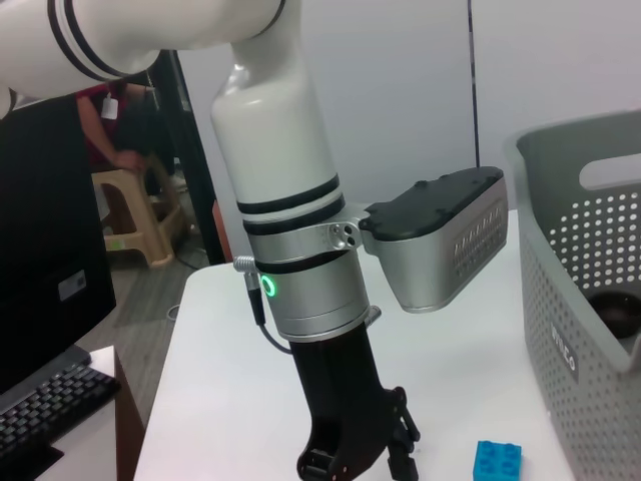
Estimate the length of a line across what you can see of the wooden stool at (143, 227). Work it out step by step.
Physical size ≈ 44.7 cm
Opposite edges: (125, 170), (156, 266)
Size in the image = √((156 − 125)² + (266 − 170)²) = 101 px
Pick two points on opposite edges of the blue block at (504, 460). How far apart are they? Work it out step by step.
Physical size ≈ 3.2 cm
Opposite edges: (475, 460), (521, 460)
Size in the image = 521 − 475 = 46 px
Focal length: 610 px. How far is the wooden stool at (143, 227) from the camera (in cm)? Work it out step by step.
Depth = focal length × physical size / size in the image = 610 × 44.7 / 101 = 270.0 cm
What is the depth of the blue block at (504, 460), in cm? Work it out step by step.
Depth = focal length × physical size / size in the image = 610 × 3.2 / 46 = 42.4 cm
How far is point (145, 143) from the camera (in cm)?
260.2
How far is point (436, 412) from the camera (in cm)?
50.4
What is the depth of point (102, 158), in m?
2.495
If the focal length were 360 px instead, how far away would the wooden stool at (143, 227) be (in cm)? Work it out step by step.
Depth = focal length × physical size / size in the image = 360 × 44.7 / 101 = 159.3 cm
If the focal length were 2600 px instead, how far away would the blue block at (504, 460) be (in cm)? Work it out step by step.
Depth = focal length × physical size / size in the image = 2600 × 3.2 / 46 = 180.9 cm
